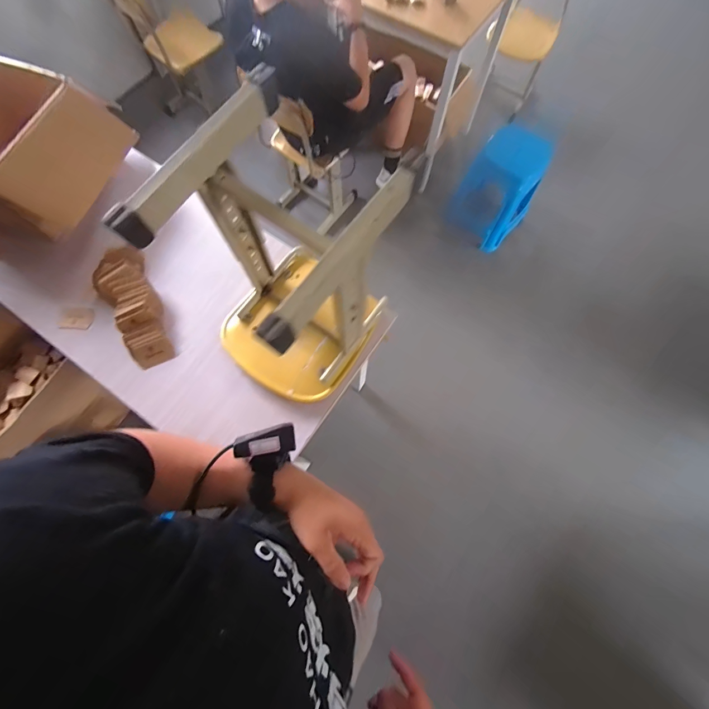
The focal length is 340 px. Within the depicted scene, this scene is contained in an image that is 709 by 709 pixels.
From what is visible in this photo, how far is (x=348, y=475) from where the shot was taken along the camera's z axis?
7.688 ft

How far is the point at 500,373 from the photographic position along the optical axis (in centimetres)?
208.1

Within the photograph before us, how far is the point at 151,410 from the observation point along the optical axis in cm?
86.1

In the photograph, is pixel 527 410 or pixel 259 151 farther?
pixel 527 410

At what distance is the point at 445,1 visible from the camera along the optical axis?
4.502ft

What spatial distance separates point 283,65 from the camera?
118.6 cm

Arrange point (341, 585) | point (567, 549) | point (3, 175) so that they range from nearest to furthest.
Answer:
point (341, 585) < point (3, 175) < point (567, 549)

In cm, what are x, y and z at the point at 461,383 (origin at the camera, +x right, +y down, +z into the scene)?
(70.3, 19.2, 223.6)

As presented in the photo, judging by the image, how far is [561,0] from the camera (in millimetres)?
1805

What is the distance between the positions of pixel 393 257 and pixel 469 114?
941 mm

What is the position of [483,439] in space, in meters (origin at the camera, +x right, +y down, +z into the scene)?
(0.786, 0.516, 2.086)

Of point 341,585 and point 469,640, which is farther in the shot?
point 469,640

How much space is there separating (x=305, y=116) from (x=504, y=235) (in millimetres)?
1158

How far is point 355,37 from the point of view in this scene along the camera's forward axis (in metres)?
1.258

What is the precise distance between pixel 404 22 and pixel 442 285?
1.234 metres

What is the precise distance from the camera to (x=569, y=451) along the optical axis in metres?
1.760

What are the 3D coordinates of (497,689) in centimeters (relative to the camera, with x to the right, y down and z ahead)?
(69.1, 161.9, 164.9)

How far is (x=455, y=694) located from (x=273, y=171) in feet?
9.459

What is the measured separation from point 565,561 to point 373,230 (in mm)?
1885

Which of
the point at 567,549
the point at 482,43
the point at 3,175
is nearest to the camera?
the point at 3,175

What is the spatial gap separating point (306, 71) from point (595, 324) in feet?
6.263

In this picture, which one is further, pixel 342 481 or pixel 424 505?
pixel 342 481

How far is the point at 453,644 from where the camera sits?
5.913 feet
